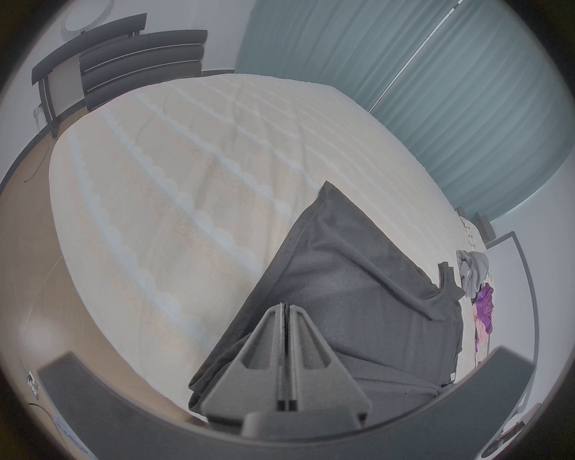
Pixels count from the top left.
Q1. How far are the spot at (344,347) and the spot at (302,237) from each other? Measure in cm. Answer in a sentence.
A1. The vector from the spot at (344,347) to the spot at (302,237) has a length of 12.8 cm.

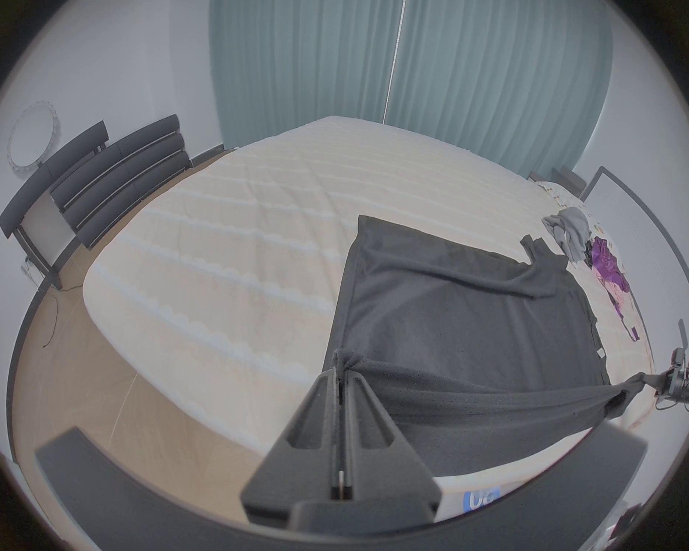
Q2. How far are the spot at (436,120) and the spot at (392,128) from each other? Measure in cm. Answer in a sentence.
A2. The vector from the spot at (436,120) to the spot at (392,128) has a length of 50.6 cm.

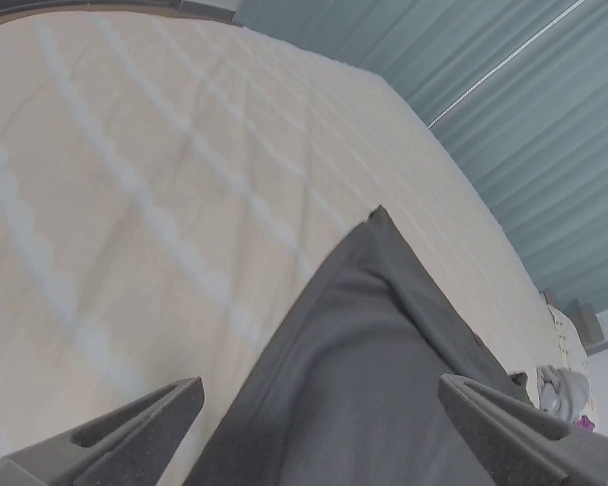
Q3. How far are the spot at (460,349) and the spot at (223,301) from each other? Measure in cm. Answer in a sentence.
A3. The vector from the spot at (460,349) to the spot at (223,301) has a length of 28.0 cm.

